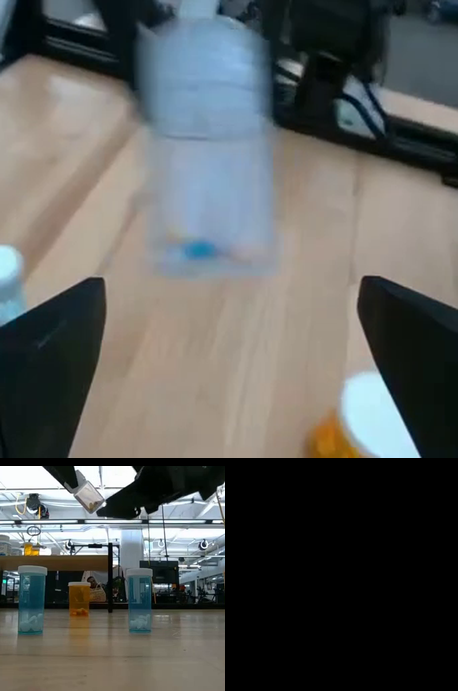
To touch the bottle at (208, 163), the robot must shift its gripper 0.2 inches left, 1.3 inches up and 0.2 inches forward.
